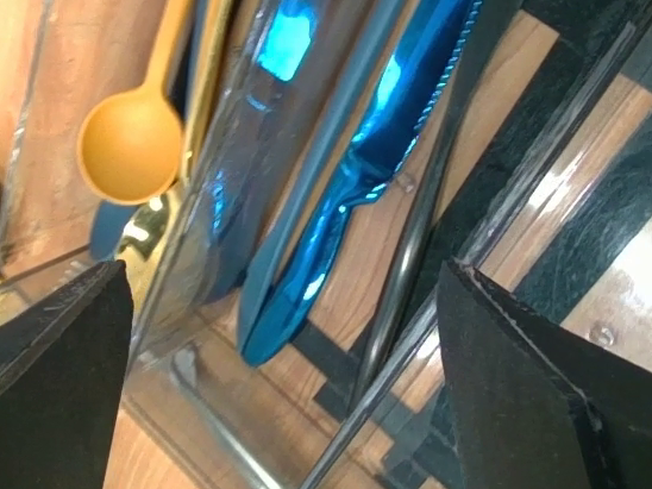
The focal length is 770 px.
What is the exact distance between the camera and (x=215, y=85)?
0.28 metres

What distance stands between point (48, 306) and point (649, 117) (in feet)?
0.55

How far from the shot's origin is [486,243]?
18.7 cm

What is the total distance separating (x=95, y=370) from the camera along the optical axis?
4.97 inches

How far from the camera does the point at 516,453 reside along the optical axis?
0.10m

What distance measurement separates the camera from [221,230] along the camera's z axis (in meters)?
0.29

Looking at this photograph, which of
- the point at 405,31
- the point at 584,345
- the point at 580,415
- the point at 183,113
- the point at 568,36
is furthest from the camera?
the point at 183,113

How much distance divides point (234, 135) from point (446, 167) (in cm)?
7.0

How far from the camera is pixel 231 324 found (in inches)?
12.96

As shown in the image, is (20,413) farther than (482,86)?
No

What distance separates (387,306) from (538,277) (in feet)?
0.18

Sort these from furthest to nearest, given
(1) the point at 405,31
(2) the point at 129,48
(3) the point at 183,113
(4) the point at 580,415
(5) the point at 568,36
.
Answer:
(2) the point at 129,48, (3) the point at 183,113, (1) the point at 405,31, (5) the point at 568,36, (4) the point at 580,415

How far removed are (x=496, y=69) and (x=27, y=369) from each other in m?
0.18

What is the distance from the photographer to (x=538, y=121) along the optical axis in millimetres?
230

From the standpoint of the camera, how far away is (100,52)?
0.32 m

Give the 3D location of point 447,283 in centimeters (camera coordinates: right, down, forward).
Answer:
(2.2, 0.7, 14.4)

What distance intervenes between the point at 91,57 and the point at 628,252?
0.758ft

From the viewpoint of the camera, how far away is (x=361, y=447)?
0.31 metres

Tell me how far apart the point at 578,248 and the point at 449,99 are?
0.06 metres

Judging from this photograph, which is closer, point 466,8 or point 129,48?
point 466,8

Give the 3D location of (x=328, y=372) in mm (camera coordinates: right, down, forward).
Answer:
(1, 51, 312)

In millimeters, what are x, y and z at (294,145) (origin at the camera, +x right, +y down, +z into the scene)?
(-12, -36, 277)

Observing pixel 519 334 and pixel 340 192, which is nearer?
pixel 519 334
